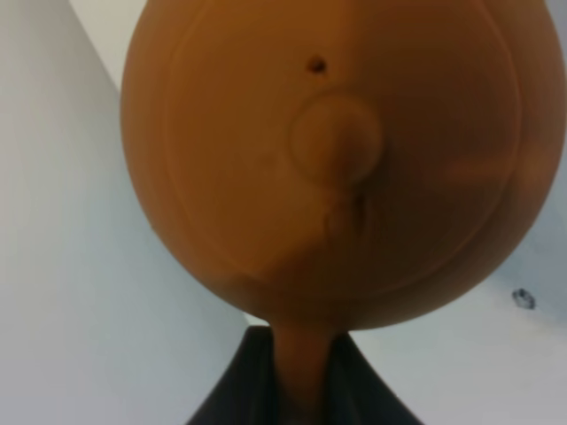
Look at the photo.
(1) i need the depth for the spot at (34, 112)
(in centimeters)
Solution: about 37.6 cm
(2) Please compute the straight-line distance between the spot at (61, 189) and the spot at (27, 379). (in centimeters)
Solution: about 12.9 cm
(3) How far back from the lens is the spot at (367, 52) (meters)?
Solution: about 0.088 m
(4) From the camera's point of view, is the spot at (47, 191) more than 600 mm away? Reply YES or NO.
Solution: NO
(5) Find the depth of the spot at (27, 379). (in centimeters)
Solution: about 35.5 cm
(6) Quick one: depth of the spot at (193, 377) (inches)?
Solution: about 16.6 in
